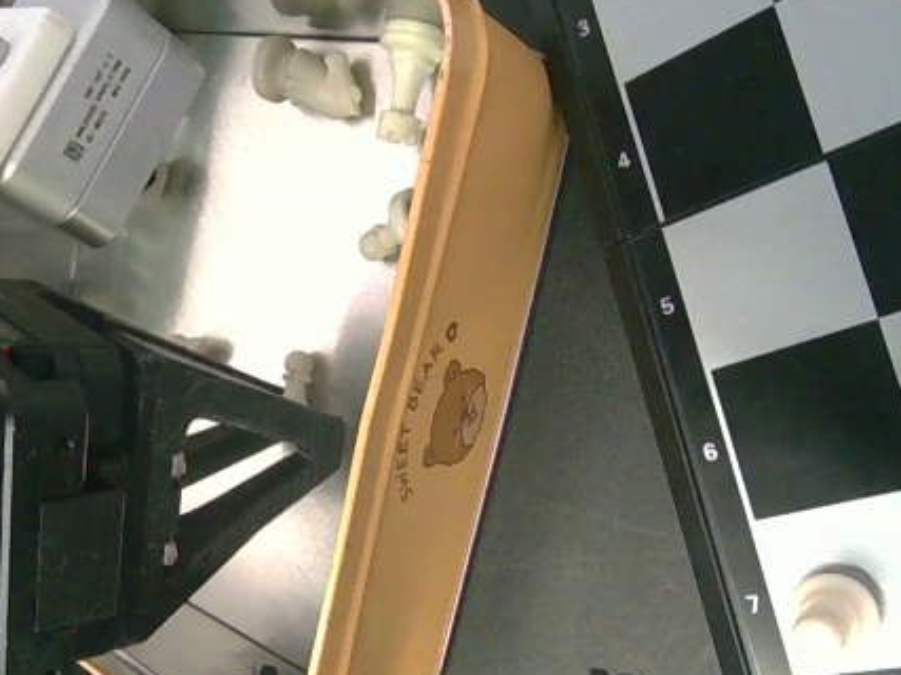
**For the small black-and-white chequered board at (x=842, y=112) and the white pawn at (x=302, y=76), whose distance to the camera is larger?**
It would be the white pawn.

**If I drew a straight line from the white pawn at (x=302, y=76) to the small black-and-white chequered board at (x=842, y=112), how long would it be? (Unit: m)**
Straight line: 0.14 m.

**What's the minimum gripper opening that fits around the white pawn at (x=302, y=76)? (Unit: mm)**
That'd be about 14 mm.

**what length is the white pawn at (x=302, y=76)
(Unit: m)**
0.03 m end to end.

